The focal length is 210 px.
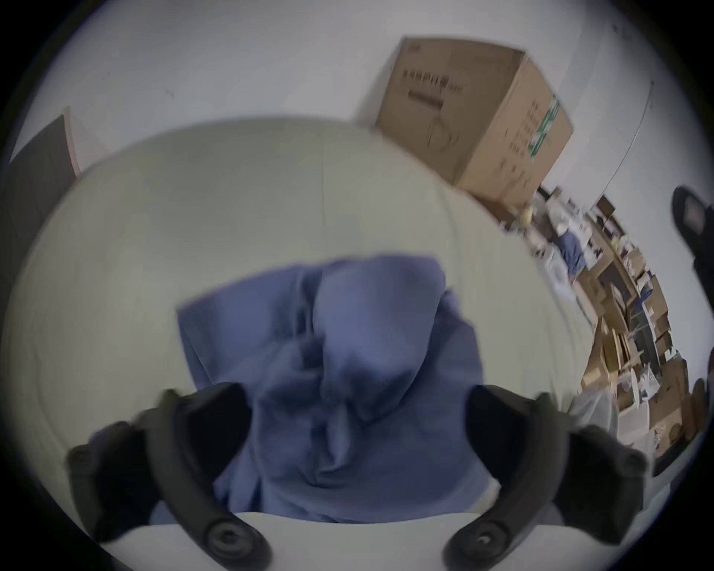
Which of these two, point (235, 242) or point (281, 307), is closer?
point (281, 307)

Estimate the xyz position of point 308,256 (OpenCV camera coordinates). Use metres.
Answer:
(-0.056, -0.035, 0.239)

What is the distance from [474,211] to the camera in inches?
18.70

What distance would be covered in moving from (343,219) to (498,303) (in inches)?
10.76

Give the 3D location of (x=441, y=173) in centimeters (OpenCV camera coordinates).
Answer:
(26.3, -35.1, 56.3)

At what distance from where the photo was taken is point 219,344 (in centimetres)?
15.6

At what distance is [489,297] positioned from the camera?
290 millimetres

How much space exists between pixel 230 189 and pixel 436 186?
1.565 feet

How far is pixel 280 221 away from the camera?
261 millimetres

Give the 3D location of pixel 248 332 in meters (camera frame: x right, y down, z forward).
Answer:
(-0.096, 0.041, 0.169)

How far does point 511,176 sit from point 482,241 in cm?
43.2

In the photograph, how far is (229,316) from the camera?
6.74 inches

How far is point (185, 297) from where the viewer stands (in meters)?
0.168

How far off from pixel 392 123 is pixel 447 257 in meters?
0.759

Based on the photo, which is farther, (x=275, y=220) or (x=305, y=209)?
(x=305, y=209)

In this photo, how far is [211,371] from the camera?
141 millimetres

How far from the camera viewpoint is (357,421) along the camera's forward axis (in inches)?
5.14

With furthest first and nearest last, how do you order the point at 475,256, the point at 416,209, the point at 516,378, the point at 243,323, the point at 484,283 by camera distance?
the point at 416,209
the point at 475,256
the point at 484,283
the point at 516,378
the point at 243,323

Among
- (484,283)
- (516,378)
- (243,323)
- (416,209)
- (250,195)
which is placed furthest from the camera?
(416,209)

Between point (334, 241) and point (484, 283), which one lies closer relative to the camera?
point (334, 241)

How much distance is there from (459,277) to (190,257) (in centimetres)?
36.0

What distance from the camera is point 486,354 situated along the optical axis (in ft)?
0.741

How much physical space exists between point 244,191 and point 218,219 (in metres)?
0.074
